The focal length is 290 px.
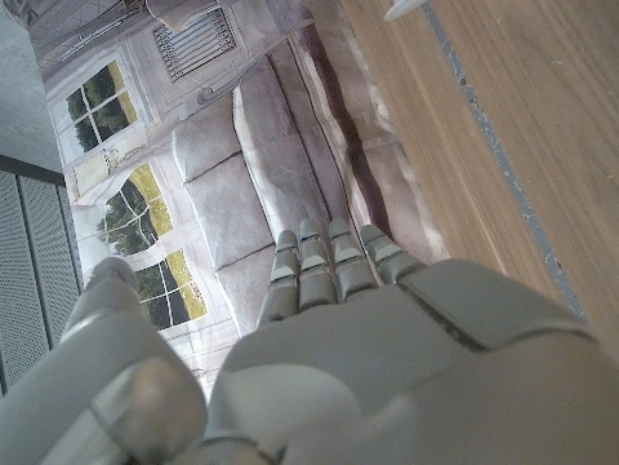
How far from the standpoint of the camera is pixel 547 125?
257 millimetres

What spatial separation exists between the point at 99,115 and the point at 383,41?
74.3cm

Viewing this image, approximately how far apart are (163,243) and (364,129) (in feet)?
1.66

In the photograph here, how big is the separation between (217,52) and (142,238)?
478mm

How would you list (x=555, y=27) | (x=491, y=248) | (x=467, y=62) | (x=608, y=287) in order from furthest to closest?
(x=491, y=248)
(x=467, y=62)
(x=608, y=287)
(x=555, y=27)

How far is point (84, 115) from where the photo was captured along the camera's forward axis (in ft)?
2.50

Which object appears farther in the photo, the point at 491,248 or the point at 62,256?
the point at 62,256

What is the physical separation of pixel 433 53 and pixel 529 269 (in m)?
0.27

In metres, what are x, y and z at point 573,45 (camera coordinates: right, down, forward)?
(0.179, -0.117, 0.214)

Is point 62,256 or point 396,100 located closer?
point 396,100

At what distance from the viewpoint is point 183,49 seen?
0.74 m

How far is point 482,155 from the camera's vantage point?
0.36 m

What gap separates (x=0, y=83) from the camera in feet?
3.38

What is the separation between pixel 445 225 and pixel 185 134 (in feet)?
1.85

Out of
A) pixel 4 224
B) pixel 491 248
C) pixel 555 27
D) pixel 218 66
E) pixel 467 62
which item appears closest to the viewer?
pixel 555 27

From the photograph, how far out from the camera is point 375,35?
1.793ft

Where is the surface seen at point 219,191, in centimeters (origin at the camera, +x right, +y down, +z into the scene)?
(-19.5, -8.0, 60.7)

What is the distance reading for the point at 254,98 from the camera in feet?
2.02

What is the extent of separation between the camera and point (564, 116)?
0.24 metres

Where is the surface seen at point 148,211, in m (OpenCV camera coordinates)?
(-0.384, -0.046, 0.655)

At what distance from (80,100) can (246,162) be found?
58.0 centimetres

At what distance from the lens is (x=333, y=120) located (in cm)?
61.8

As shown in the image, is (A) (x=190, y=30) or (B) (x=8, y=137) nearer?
(A) (x=190, y=30)
